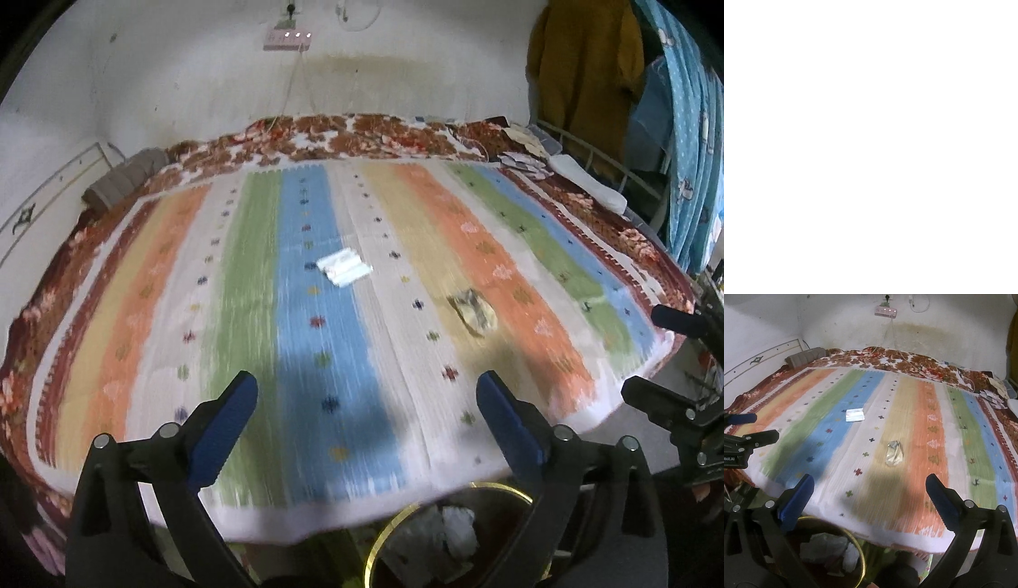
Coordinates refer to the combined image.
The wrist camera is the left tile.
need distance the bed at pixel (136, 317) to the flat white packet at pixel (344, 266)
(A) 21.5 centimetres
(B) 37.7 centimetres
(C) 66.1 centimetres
B
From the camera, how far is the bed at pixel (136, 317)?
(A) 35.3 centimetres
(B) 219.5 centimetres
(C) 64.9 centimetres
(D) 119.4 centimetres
A
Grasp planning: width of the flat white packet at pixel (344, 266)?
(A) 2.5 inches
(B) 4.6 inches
A
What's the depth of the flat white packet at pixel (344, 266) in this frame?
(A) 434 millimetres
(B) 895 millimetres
A
